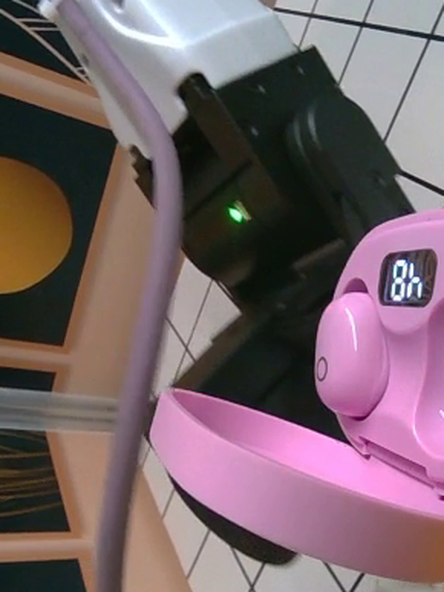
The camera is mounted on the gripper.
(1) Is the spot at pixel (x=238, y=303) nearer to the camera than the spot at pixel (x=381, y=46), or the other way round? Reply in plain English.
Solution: I'd say the spot at pixel (x=238, y=303).
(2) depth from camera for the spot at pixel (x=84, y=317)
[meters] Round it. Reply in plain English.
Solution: Approximately 0.88 metres.
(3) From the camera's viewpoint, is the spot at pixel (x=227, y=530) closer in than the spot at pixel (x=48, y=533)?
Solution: Yes
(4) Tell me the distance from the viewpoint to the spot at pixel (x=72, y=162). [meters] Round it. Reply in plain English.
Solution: Its depth is about 0.79 metres.
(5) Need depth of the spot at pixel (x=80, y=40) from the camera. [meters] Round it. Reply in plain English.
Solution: 0.23 metres from the camera.
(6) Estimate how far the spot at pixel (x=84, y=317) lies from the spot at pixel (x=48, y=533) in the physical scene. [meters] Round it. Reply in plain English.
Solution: approx 0.31 metres
